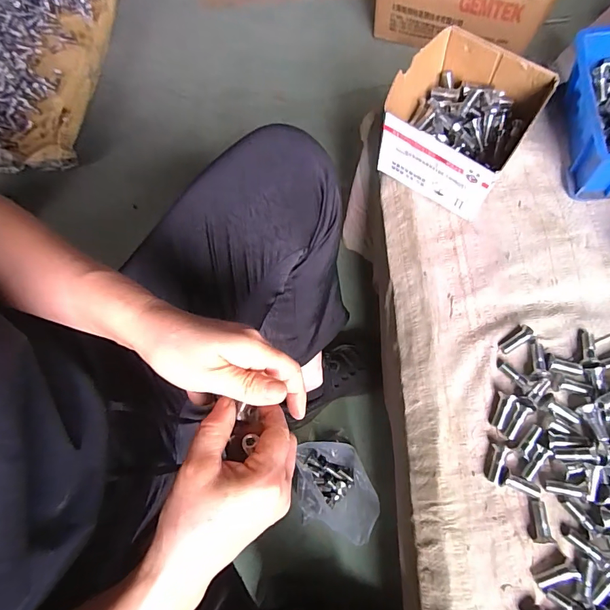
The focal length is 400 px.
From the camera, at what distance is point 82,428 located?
0.310 meters

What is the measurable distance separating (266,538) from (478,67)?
723mm

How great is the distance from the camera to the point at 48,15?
3.726ft

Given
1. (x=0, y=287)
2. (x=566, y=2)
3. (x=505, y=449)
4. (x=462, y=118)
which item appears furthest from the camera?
(x=566, y=2)

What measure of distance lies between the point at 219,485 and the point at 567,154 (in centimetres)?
53.0

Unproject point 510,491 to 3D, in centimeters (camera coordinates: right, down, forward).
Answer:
(19.4, 17.6, 34.3)

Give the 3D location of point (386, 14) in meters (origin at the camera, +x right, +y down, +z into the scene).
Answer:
(0.194, -0.661, 0.950)

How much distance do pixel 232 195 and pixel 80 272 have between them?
6.70 inches

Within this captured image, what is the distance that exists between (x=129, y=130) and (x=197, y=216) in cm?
70.1

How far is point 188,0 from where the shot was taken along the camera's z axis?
3.623ft

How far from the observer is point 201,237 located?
0.416m

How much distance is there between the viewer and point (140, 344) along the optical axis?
0.265 metres

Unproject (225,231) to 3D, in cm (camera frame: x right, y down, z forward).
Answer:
(-7.6, -7.1, 41.0)

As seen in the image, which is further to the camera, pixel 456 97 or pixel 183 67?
pixel 183 67

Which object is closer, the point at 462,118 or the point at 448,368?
the point at 448,368

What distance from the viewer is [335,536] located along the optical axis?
1.996 feet

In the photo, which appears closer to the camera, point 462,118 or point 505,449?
point 505,449

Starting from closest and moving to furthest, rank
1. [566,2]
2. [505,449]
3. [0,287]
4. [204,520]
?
[204,520], [0,287], [505,449], [566,2]

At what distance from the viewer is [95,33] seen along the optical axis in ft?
3.608

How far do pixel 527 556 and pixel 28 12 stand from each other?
1.542m

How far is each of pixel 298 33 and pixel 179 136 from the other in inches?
16.11

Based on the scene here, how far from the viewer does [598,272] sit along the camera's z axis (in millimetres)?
413

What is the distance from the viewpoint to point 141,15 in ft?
3.650
